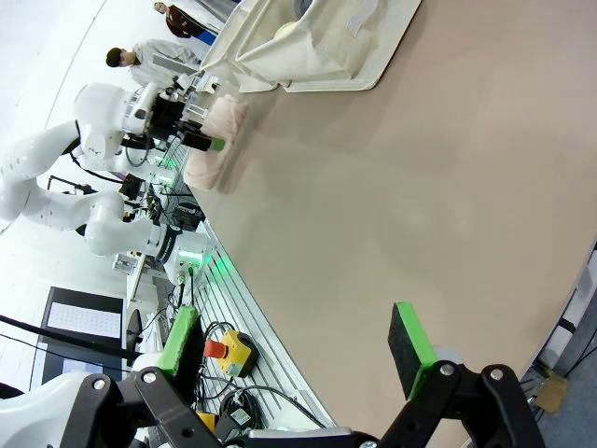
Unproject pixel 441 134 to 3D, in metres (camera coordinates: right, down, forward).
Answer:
(0.134, -0.090, 0.292)

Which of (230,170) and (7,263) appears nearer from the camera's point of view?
(230,170)

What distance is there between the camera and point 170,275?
107.4 cm

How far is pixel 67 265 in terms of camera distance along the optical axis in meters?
3.642

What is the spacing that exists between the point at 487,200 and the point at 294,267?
246 mm

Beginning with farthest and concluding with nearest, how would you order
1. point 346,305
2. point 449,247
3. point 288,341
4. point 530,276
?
point 288,341 → point 346,305 → point 449,247 → point 530,276

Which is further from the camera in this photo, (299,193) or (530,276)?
(299,193)

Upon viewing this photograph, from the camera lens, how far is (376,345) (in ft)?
0.914

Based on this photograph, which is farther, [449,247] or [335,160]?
[335,160]

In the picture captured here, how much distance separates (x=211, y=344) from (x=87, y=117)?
21.10 inches

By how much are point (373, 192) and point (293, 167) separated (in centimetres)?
18.6

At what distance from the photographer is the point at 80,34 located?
3496mm

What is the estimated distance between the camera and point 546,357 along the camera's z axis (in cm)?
20.3

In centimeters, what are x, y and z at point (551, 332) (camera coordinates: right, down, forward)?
(17.5, 7.1, 18.1)

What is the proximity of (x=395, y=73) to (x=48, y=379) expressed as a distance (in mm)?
1287

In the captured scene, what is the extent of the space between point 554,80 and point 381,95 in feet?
0.708

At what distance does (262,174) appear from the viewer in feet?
1.911

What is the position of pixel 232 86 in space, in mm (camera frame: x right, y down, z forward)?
(-216, -464, 1009)

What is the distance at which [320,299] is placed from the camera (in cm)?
35.8

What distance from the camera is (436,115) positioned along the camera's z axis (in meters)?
0.305

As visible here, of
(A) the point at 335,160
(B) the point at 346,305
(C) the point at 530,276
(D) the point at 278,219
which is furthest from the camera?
(D) the point at 278,219

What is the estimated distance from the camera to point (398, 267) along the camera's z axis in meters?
0.289

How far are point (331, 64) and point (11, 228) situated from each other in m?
4.717
